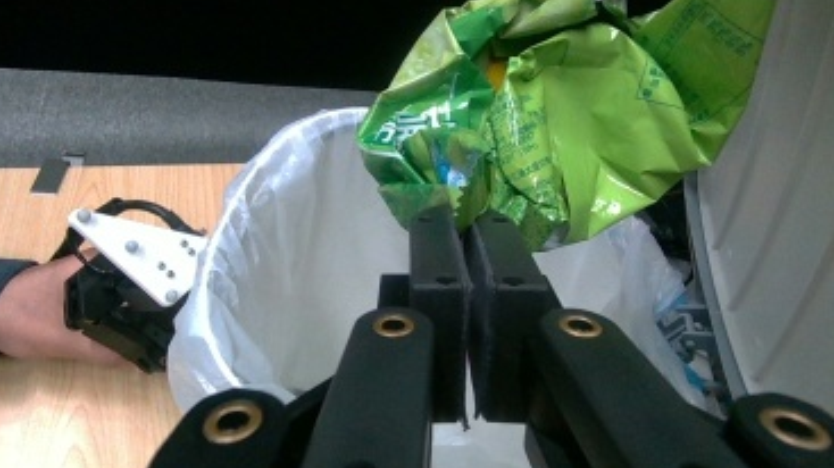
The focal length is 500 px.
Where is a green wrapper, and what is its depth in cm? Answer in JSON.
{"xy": [555, 107], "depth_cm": 13.6}
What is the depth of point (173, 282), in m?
0.290
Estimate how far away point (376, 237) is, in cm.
30.3
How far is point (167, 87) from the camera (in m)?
1.394
